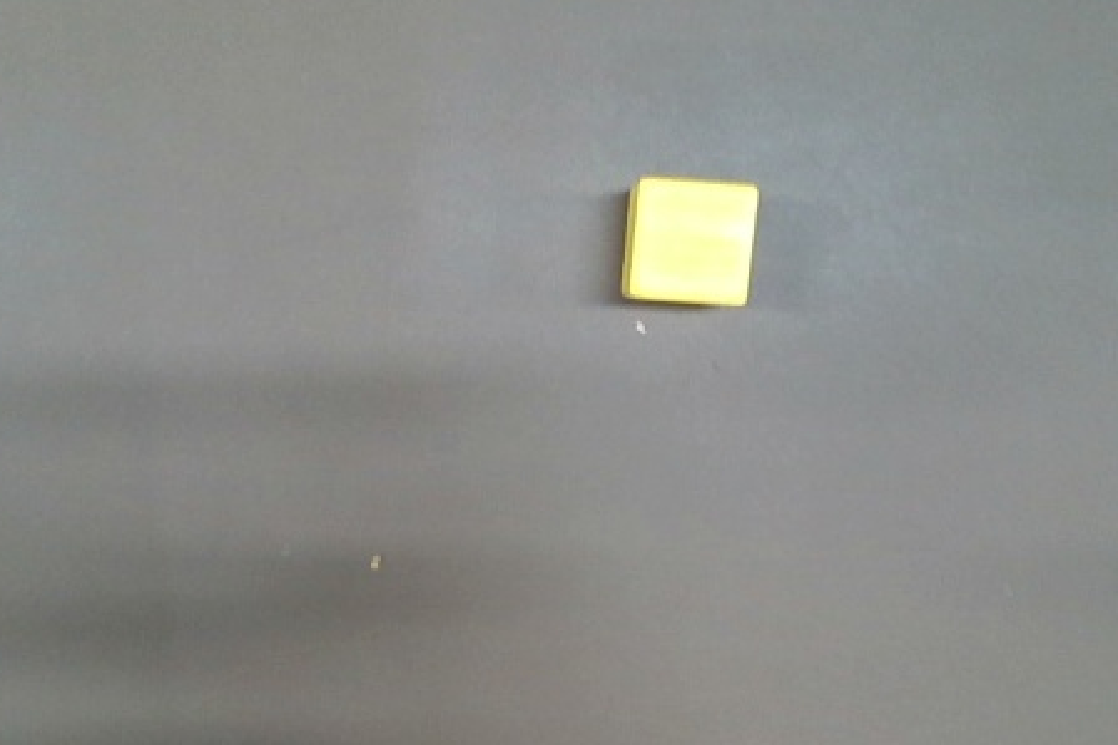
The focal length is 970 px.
I'd like to know the width of the small bright yellow cube. [centimetres] Don't use digits.
Five centimetres.
